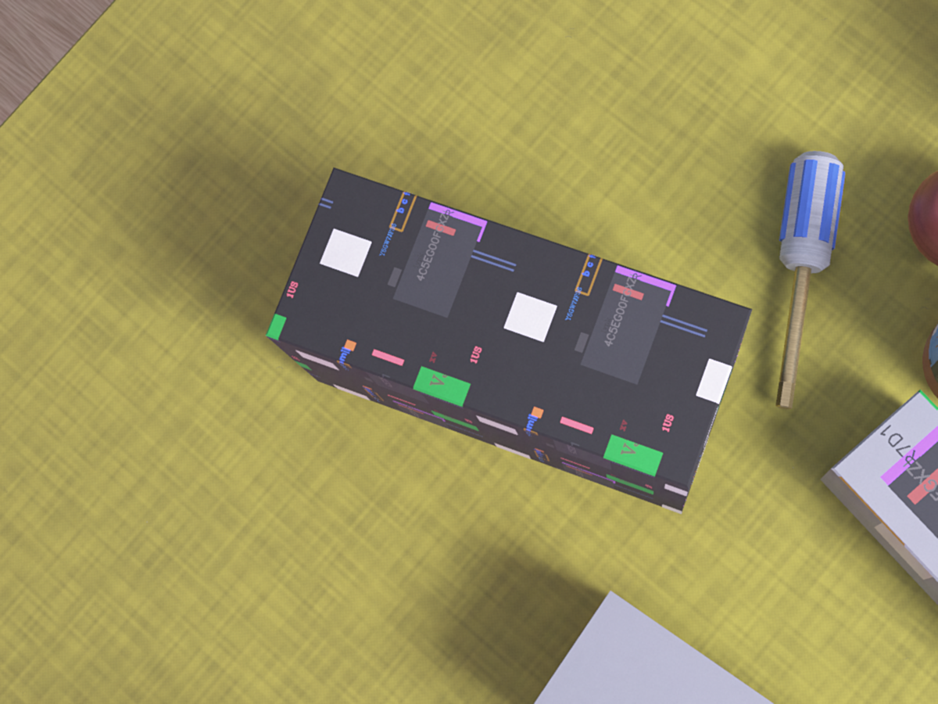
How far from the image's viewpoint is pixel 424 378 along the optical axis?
1.784ft

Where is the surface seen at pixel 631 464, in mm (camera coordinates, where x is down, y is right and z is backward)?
(39, 56, -530)

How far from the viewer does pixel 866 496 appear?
575mm

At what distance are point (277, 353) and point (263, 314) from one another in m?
0.019

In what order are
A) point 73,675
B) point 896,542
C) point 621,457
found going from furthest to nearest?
point 73,675 > point 896,542 > point 621,457

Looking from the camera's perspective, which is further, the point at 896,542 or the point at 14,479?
the point at 14,479

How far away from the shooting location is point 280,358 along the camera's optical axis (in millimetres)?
649

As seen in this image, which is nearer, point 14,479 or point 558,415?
point 558,415

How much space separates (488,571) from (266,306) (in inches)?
5.75

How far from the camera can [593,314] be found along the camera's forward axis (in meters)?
0.542

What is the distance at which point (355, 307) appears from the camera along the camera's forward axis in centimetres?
55.2

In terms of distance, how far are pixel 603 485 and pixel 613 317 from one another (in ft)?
0.342

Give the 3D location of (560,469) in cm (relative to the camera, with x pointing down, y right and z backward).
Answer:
(4.8, 3.7, -62.6)

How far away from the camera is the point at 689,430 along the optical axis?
1.739 feet

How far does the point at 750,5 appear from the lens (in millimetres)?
657

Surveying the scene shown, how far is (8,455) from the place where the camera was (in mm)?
654

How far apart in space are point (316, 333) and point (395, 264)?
3.7cm
